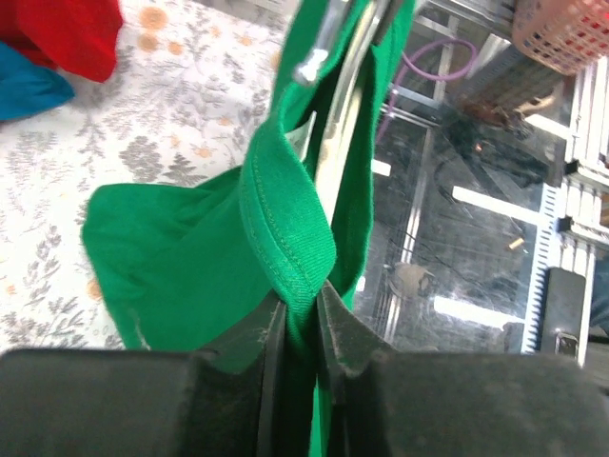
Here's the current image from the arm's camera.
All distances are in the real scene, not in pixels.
How long would a straight line from point x=166, y=434 to point x=194, y=176 be?
532 millimeters
How distant is point x=460, y=317 from point x=358, y=143?
491 millimeters
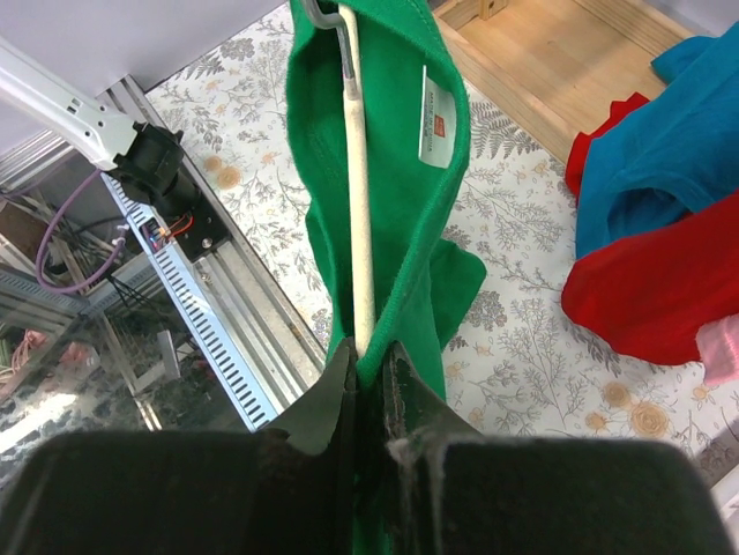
How long would a straight line from point x=178, y=226 to point x=465, y=305 be?
429 millimeters
How distant is point x=411, y=392 from point x=183, y=81?
848 millimeters
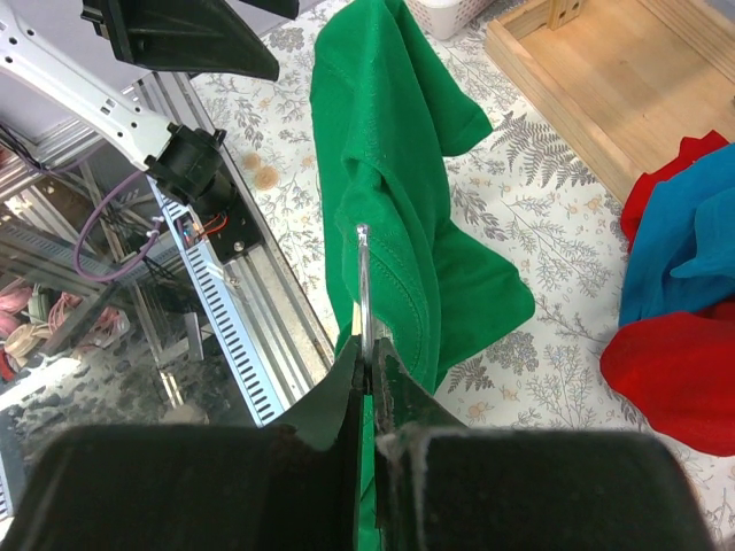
How long would a straight line from point x=356, y=62 to point x=260, y=373 be?
436 millimeters
How distant is point x=597, y=381 from point x=195, y=465?
564 millimeters
